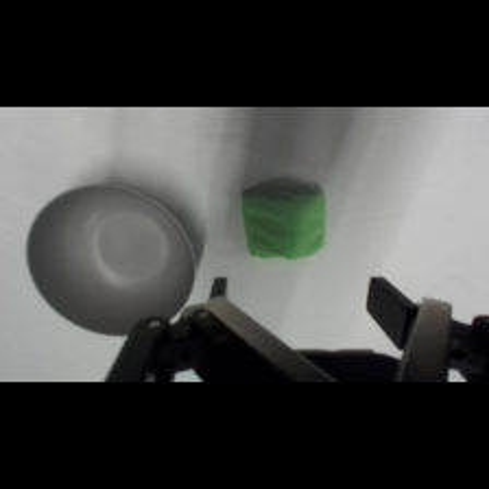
- the green triangle est. width (metres): 0.098
- farther item, the green triangle vs the bowl: bowl
